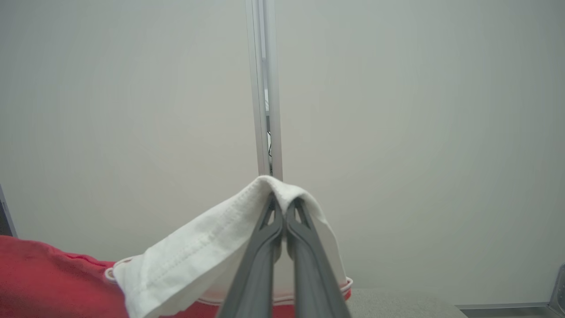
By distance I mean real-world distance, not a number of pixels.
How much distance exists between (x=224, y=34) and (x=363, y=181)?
0.58 meters

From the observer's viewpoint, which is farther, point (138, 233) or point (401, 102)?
point (138, 233)

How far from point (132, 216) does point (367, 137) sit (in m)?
0.79

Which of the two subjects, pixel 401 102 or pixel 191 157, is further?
pixel 191 157

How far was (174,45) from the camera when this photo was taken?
2.039ft

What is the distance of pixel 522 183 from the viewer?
587 mm

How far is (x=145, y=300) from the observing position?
3.90 inches

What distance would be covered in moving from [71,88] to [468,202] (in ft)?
4.15

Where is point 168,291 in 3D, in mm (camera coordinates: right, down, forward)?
(-52, 53, 100)

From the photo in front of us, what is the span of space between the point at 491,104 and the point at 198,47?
82.9 cm

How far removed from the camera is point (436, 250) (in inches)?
25.73

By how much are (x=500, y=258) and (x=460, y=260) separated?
123mm

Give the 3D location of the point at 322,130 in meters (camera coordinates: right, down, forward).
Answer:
(0.121, -0.137, 0.634)

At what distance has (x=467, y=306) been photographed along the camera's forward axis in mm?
674

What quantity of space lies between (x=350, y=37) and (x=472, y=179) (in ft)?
1.73

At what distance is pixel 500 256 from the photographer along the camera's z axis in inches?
24.85

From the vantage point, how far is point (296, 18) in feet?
1.93

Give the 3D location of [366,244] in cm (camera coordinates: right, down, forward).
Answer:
(26.8, 21.2, 67.9)

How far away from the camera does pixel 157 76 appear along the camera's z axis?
0.64 m

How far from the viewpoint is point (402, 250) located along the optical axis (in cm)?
66.7

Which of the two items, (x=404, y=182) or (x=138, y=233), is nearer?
(x=404, y=182)
